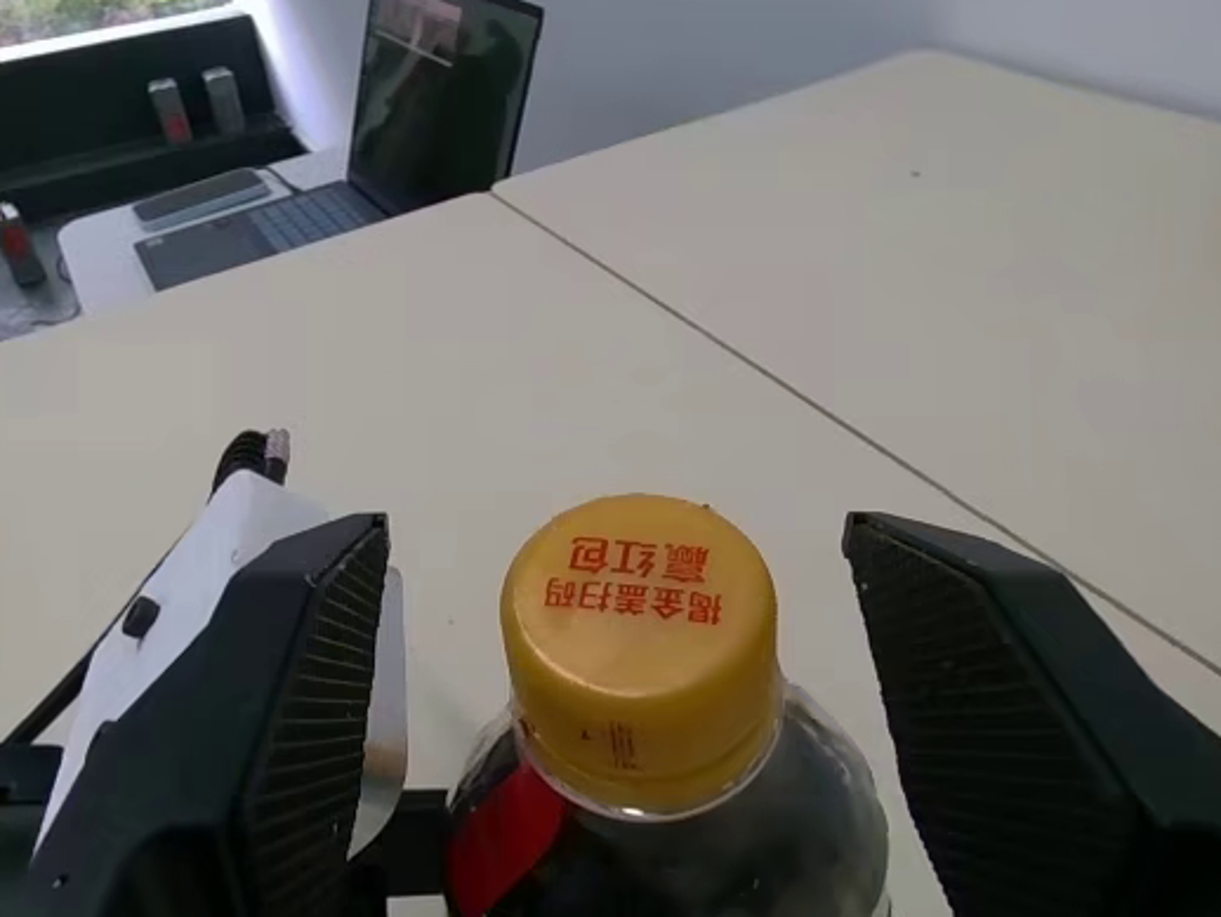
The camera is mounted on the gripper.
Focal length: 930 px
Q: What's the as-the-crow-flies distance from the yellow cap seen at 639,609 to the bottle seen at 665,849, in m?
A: 0.031 m
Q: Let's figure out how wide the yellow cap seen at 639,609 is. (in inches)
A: 1.0 in
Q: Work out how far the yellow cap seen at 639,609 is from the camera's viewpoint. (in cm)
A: 9.3 cm
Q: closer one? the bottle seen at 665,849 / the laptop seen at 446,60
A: the bottle
